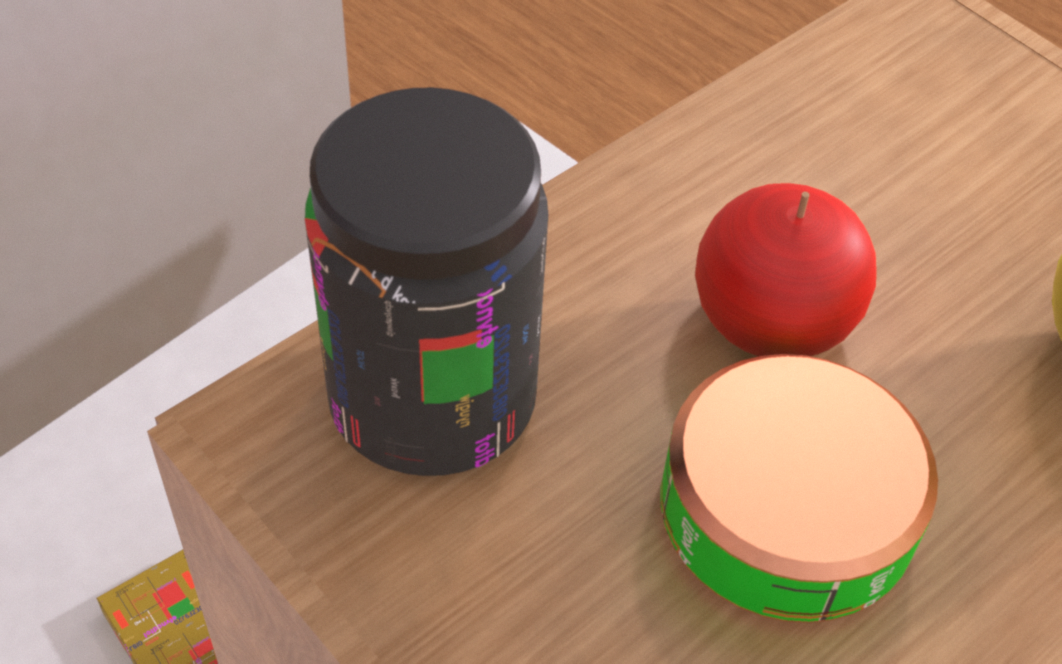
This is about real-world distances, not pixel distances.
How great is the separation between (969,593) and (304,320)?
2.557ft

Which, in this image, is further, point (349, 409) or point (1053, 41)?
point (1053, 41)

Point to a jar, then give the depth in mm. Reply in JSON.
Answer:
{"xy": [428, 277], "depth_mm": 402}

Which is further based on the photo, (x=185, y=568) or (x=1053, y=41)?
(x=1053, y=41)

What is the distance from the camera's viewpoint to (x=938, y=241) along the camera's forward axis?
0.56 m

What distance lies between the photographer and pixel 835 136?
59.3 centimetres

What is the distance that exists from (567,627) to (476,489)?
0.191ft

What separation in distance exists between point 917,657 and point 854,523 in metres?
0.05

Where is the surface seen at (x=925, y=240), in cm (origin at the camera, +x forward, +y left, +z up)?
(55.9, -15.3, 3.6)

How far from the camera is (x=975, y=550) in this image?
0.47m

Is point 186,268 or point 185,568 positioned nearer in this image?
point 185,568

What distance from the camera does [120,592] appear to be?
3.232 ft

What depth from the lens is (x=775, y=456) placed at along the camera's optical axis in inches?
17.79

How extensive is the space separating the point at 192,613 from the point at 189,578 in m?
0.03

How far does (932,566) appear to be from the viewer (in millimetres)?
470

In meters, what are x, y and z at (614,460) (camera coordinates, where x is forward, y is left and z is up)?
(0.491, -0.028, -0.044)

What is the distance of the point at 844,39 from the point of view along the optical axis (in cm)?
63.1

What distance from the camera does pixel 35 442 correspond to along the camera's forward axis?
1085 mm

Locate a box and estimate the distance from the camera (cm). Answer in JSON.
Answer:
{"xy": [159, 616], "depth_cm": 97.5}
